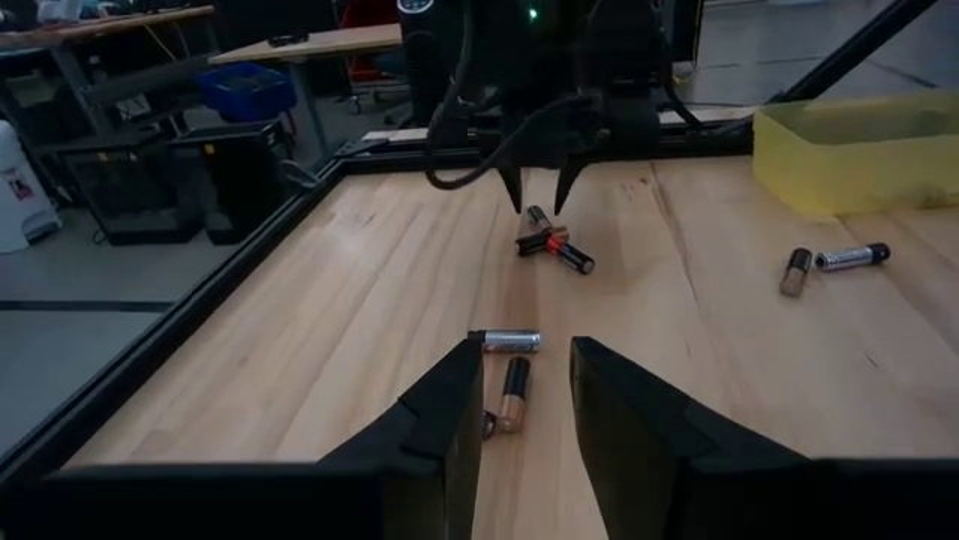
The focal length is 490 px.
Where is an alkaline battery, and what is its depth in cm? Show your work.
Position in the image: (866, 255)
Endpoints: (814, 262), (889, 252)
Size in the image = √((889 - 814)² + (262 - 252)²) = 76 px
Real size ≈ 5.3 cm
Depth = focal length × real size / size in the image = 490 × 5.3 / 76 = 34.2 cm
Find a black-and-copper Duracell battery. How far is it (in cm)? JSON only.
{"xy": [517, 372], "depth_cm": 29.7}
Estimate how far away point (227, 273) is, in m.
0.432
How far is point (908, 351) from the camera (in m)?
0.288
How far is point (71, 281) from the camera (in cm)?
227.7
